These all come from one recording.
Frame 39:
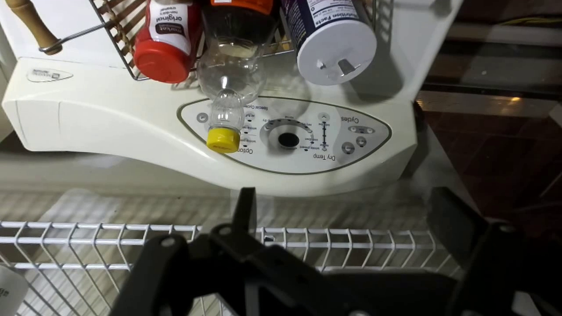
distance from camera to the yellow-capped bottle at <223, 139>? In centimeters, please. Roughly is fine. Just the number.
34

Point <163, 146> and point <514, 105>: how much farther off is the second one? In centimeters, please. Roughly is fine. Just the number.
117

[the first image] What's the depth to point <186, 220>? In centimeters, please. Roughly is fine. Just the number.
76

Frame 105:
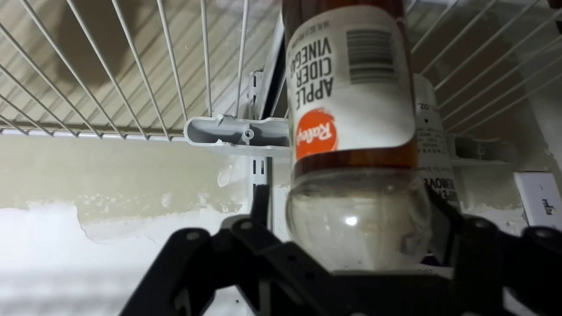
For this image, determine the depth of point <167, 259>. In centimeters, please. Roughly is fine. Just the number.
10

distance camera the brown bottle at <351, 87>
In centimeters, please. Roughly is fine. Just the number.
13

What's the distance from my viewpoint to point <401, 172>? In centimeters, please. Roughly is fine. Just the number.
12

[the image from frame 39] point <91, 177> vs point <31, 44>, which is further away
point <91, 177>

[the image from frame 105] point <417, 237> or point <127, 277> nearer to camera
point <417, 237>

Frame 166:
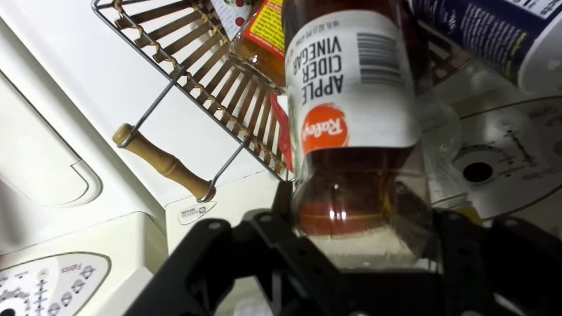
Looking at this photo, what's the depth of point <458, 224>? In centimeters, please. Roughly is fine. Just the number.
12

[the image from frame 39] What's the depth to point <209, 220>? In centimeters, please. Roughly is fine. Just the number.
76

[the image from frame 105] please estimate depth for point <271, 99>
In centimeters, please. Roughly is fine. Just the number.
31

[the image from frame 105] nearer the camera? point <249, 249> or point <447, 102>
point <249, 249>

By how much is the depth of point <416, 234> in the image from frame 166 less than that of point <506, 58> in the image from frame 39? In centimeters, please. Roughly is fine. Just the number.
142

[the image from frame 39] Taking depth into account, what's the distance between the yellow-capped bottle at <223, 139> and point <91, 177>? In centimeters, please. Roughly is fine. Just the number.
62

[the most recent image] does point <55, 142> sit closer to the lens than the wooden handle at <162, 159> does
Nope

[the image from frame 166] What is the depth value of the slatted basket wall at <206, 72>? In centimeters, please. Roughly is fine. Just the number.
32

